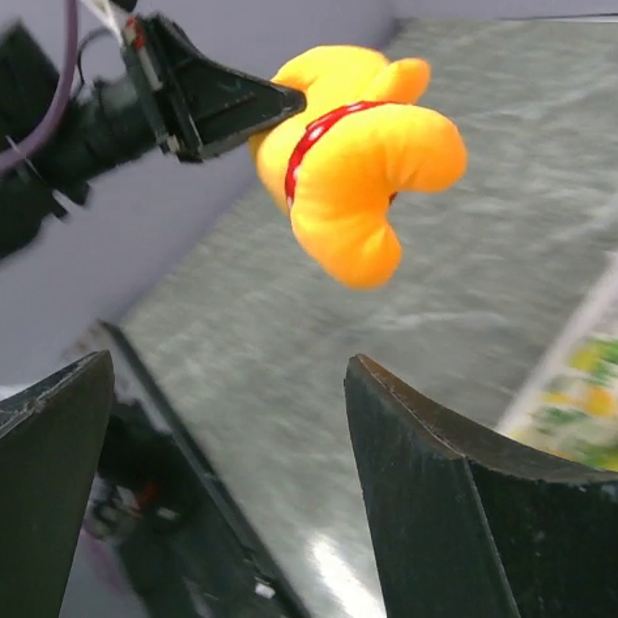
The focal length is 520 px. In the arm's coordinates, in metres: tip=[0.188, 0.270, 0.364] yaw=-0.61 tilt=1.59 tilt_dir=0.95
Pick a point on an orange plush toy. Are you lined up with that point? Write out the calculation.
Orange plush toy: at (337, 161)
Spot straight below the gripper: (510, 594)
Error right in the image ≈ 0.030 m (measured parallel to the ground, though from here the point appears left of the landing spot)
Error up in the image ≈ 0.135 m
Image right, in the arm's axes = (cos(yaw), sin(yaw)) = (cos(-0.61), sin(-0.61)) = (0.820, -0.573)
Image up, in the arm's axes = (-sin(yaw), cos(yaw)) = (0.573, 0.820)
Move = error right · image right + error up · image up = 0.030 · (0.820, -0.573) + 0.135 · (0.573, 0.820) = (0.102, 0.094) m
Goal = tip + move = (0.188, 0.270) + (0.102, 0.094) = (0.290, 0.364) m
Length of the move = √(0.102² + 0.094²) = 0.139 m
Lined up (within 0.02 m)? 0.139 ≥ 0.02, so no
